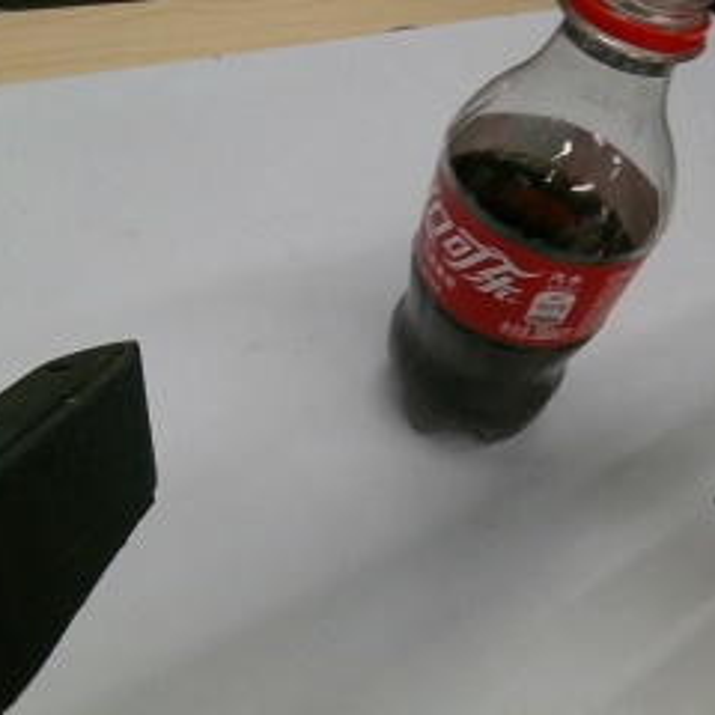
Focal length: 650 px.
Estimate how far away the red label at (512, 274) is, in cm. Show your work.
Actual span: about 5.6 cm
Edge pixels: (418, 234), (605, 314)
Span in the image = sqrt((605 - 418)^2 + (314 - 234)^2) = 203 px
Depth = focal length * actual span / span in the image = 650 * 5.6 / 203 = 17.9 cm
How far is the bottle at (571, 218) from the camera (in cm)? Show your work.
Actual span: about 5.7 cm
Edge pixels: (435, 178), (652, 242)
Span in the image = sqrt((652 - 435)^2 + (242 - 178)^2) = 226 px
Depth = focal length * actual span / span in the image = 650 * 5.7 / 226 = 16.4 cm
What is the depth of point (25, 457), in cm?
6.5
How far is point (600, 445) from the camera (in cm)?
24.6
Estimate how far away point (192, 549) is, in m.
0.19
